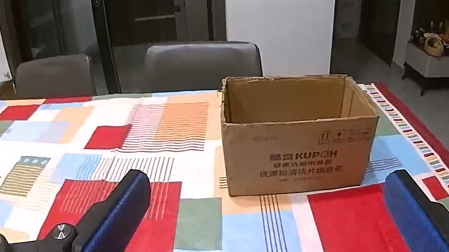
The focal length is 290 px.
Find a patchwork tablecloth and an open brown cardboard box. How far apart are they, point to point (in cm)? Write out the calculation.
Patchwork tablecloth: at (39, 147), depth ≈ 52.3 cm
Open brown cardboard box: at (298, 147), depth ≈ 40.5 cm
Difference in the image plane ≈ 60.5 cm
Depth difference = 52.3 - 40.5 = 11.8 cm
Straight-line distance = √(difference in the image plane² + depth difference²) = √(60.5² + 11.8²) = 61.6 cm
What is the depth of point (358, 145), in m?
0.415
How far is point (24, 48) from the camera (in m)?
1.426
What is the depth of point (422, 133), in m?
0.601
